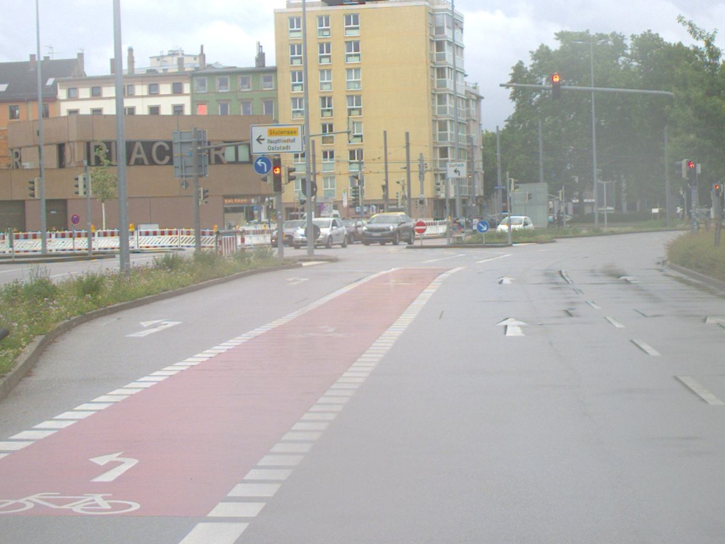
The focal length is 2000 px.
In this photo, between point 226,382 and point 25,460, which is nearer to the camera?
point 25,460

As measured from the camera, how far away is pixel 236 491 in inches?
443

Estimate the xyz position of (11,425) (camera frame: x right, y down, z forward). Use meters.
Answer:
(-2.61, 1.14, 14.89)

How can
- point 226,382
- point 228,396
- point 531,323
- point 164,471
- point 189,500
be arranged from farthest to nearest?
point 531,323 → point 226,382 → point 228,396 → point 164,471 → point 189,500

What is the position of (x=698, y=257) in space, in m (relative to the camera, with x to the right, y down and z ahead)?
(9.17, -0.39, 54.40)

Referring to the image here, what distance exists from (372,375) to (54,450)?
22.5ft

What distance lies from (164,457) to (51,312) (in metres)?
13.4

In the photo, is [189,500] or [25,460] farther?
[25,460]

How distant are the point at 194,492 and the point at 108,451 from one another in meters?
1.97

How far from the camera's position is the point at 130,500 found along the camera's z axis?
10.7 meters

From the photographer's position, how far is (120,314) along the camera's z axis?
105 feet

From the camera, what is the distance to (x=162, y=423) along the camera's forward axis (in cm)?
1513

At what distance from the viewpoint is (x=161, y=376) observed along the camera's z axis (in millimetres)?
19523

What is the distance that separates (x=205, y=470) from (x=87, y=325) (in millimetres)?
16235

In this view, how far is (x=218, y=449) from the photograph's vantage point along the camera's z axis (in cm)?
1330

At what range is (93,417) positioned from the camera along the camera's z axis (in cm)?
1553

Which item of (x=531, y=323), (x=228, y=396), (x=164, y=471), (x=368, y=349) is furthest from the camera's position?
(x=531, y=323)

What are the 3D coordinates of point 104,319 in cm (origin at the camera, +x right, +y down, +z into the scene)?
(-387, 71, 3006)

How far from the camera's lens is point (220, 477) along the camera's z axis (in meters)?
11.9

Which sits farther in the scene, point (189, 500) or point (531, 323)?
point (531, 323)

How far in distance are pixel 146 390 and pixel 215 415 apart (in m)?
2.42

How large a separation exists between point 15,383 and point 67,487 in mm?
6319

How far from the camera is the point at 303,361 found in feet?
70.4
